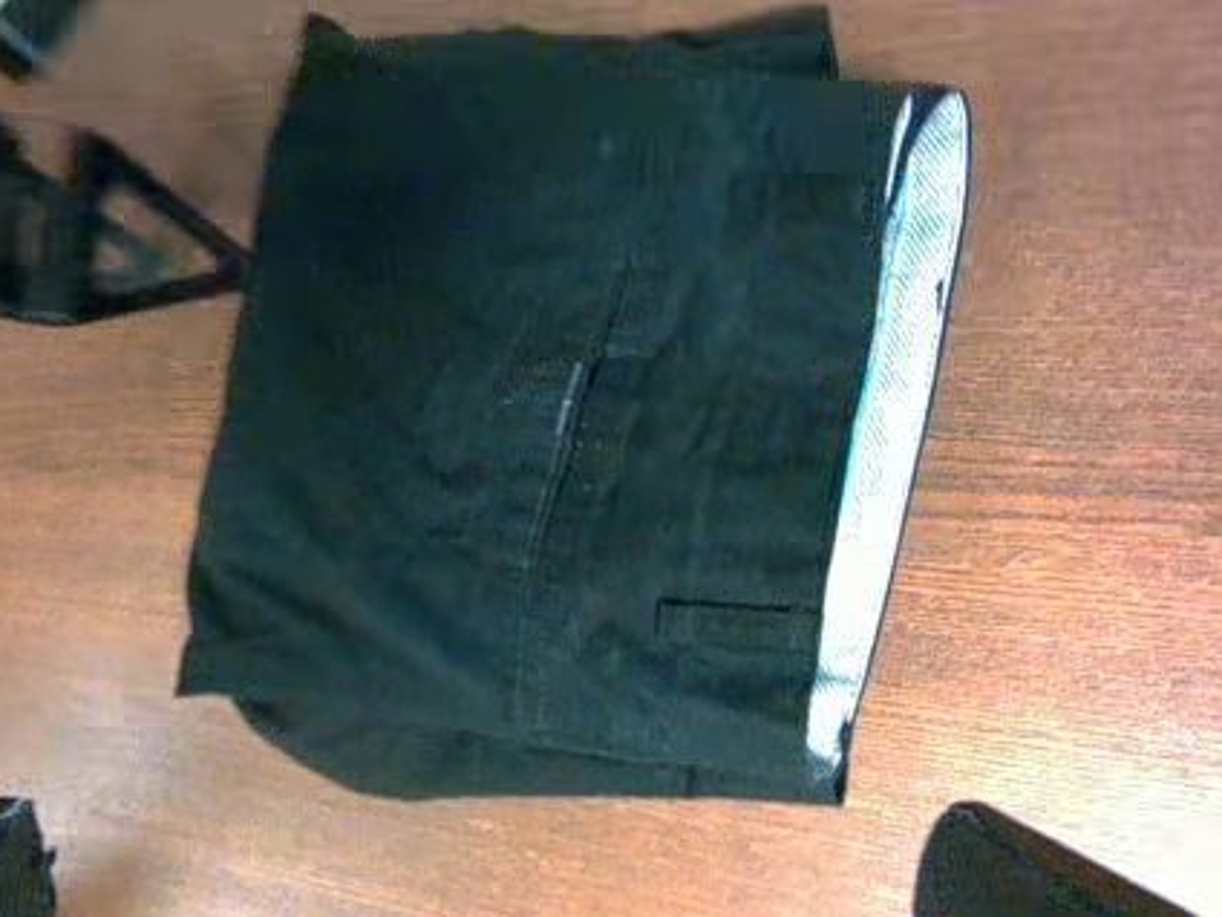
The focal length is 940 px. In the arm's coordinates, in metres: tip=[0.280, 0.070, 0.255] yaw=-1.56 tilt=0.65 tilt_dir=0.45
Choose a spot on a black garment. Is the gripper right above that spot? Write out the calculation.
Black garment: pixel (528, 477)
Spot straight below the gripper: (703, 705)
Error right in the image ~ -0.068 m
Error up in the image ~ 0.088 m
Image right, in the arm's axes = (cos(yaw), sin(yaw)) = (cos(-1.56), sin(-1.56)) = (0.011, -1.000)
Image up, in the arm's axes = (-sin(yaw), cos(yaw)) = (1.000, 0.011)
Move = error right * image right + error up * image up = -0.068 * (0.011, -1.000) + 0.088 * (1.000, 0.011) = (0.087, 0.069) m
Goal = tip + move = (0.280, 0.070) + (0.087, 0.069) = (0.367, 0.139) m
Length of the move = sqrt(0.087**2 + 0.069**2) = 0.111 m
Lined up (within 0.02 m)? 0.111 >= 0.02, so no
